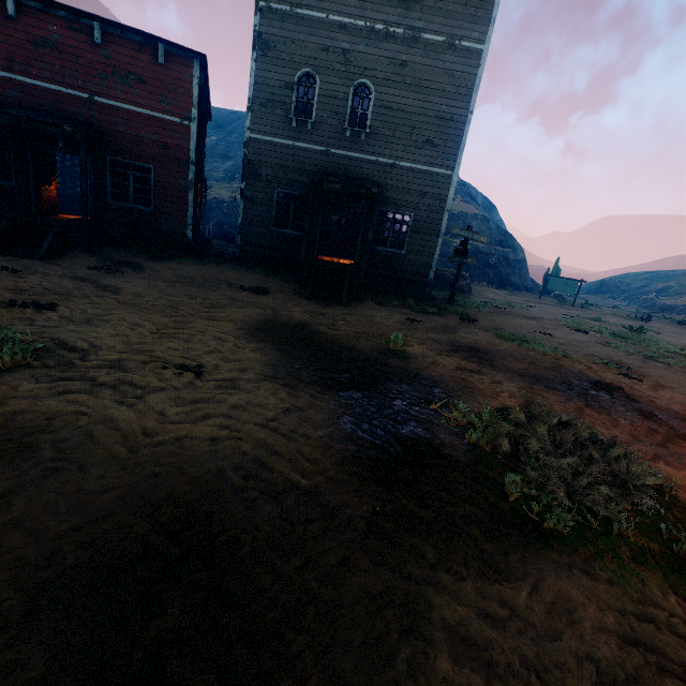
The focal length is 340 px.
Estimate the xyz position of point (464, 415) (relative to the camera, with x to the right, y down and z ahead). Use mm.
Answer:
(1600, 952, 4512)

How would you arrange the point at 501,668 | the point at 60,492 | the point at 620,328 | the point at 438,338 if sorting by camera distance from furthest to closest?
the point at 620,328 → the point at 438,338 → the point at 60,492 → the point at 501,668

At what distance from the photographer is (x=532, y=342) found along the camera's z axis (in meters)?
9.80

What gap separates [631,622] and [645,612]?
0.20m

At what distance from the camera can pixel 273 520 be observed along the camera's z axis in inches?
92.4

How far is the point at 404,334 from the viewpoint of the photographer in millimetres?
8367

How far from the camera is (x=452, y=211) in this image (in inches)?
1398

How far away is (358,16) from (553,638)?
52.7ft

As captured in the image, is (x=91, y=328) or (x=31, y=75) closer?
(x=91, y=328)

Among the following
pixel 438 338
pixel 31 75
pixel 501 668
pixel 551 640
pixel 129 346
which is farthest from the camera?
pixel 31 75

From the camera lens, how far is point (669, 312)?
35.4 m

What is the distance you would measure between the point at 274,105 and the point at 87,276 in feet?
29.1

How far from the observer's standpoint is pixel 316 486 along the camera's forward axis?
2.70 meters

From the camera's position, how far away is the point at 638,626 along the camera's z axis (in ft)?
6.84

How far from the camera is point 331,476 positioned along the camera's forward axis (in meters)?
2.86

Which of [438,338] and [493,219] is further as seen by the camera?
[493,219]

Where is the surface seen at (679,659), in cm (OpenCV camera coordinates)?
(192, 181, 196)

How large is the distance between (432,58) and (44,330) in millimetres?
14117

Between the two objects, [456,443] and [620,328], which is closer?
[456,443]

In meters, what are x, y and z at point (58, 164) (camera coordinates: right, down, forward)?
(-14.52, -9.11, 17.50)

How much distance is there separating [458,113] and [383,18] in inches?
156

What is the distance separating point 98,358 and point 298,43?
13206 mm

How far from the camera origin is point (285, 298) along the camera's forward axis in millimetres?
10195
